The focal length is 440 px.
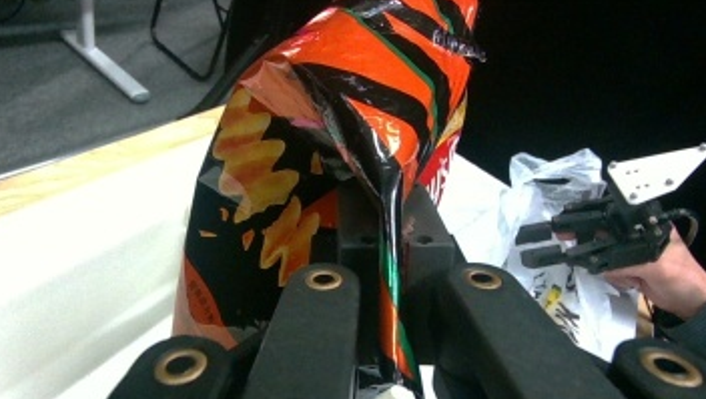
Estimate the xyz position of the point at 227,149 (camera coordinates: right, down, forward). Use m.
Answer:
(-0.036, -0.014, 0.122)

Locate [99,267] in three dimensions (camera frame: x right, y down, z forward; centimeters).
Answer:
(-15.7, 4.2, 26.3)

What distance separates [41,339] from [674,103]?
1337mm

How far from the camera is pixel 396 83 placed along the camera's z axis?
0.311 feet

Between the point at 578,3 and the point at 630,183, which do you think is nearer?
the point at 630,183

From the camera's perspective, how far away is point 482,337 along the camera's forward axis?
0.062 meters

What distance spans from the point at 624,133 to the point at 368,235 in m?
1.318

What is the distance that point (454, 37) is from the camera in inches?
4.54

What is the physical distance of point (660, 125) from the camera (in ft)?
3.717

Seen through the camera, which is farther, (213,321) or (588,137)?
(588,137)

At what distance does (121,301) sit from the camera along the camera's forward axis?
11.78 inches

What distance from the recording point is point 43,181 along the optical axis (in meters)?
0.392

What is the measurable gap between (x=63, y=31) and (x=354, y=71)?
6.538 ft

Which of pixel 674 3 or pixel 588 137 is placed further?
pixel 588 137

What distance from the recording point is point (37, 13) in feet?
5.551

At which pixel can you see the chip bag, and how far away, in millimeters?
(354,87), 90 millimeters

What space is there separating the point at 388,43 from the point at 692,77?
127.8 centimetres

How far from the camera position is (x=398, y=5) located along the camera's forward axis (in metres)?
0.108
